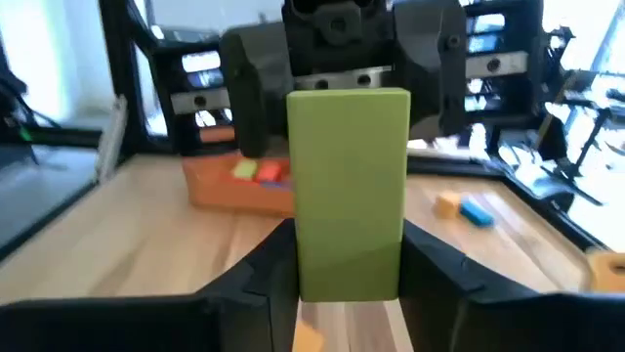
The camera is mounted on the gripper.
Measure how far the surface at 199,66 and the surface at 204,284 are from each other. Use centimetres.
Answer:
24.9 centimetres
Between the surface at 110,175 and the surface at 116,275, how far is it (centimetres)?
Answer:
24.2 centimetres
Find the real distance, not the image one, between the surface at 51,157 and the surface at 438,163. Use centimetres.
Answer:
71.5 centimetres
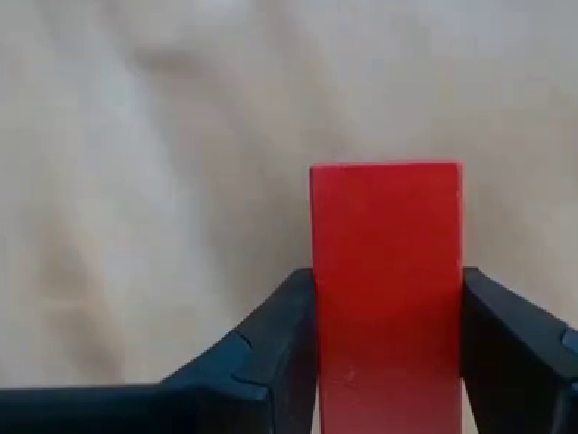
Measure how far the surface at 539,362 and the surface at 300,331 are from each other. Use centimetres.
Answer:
3.6 centimetres
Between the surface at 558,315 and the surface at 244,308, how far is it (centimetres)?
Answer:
8.6 centimetres
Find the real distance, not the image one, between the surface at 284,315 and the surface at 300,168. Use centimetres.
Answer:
6.2 centimetres
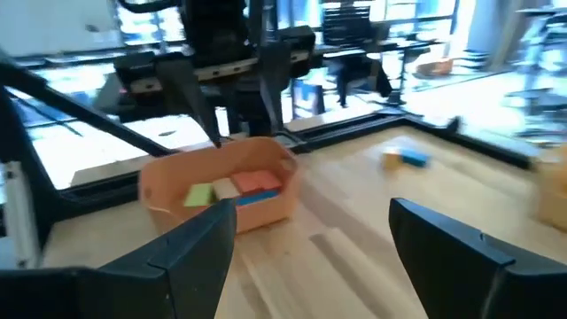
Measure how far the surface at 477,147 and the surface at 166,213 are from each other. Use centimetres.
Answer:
57.4 centimetres
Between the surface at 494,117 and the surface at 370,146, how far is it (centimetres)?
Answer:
304.1 centimetres
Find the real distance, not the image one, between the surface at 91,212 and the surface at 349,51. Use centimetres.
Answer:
223.8 centimetres
